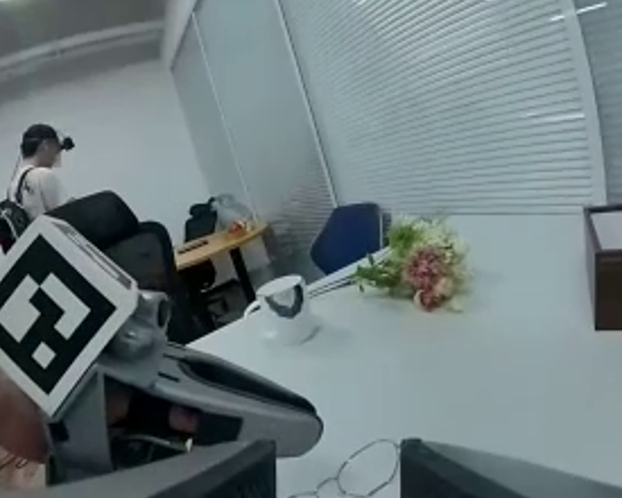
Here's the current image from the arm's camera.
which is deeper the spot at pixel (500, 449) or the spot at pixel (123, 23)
the spot at pixel (123, 23)
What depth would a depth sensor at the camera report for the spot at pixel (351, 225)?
roughly 140 centimetres
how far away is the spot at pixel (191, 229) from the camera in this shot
roughly 334 centimetres
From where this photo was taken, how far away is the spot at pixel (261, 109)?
roughly 197 centimetres
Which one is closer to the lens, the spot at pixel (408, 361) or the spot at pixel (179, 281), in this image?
the spot at pixel (408, 361)
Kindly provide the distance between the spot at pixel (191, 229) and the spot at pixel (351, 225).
roughly 238 centimetres
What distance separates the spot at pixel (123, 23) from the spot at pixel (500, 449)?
roughly 404 centimetres
